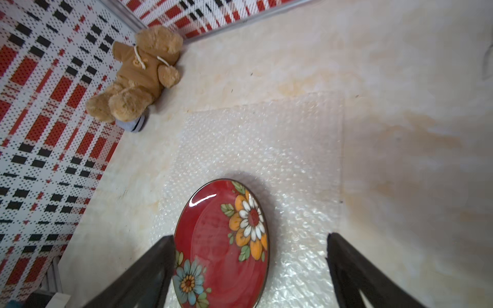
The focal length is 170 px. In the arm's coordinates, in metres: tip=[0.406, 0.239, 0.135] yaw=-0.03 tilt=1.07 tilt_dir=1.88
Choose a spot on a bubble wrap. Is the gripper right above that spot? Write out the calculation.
Bubble wrap: at (271, 145)
Where the gripper would land: (304, 253)
Error right in the picture ≈ -0.027 m
Error up in the picture ≈ 0.128 m
Picture right, in the arm's axes = (cos(yaw), sin(yaw)) = (cos(-0.03), sin(-0.03)) = (1.000, -0.030)
Picture up, in the arm's axes = (-sin(yaw), cos(yaw)) = (0.030, 1.000)
Move = error right × picture right + error up × picture up = -0.027 × (1.000, -0.030) + 0.128 × (0.030, 1.000) = (-0.023, 0.129) m
New position = tip + move = (0.406, 0.239) + (-0.023, 0.129) = (0.383, 0.368) m
Distance to move = √((-0.023)² + 0.129²) = 0.131 m
Lined up (within 0.02 m)? 0.131 ≥ 0.02, so no
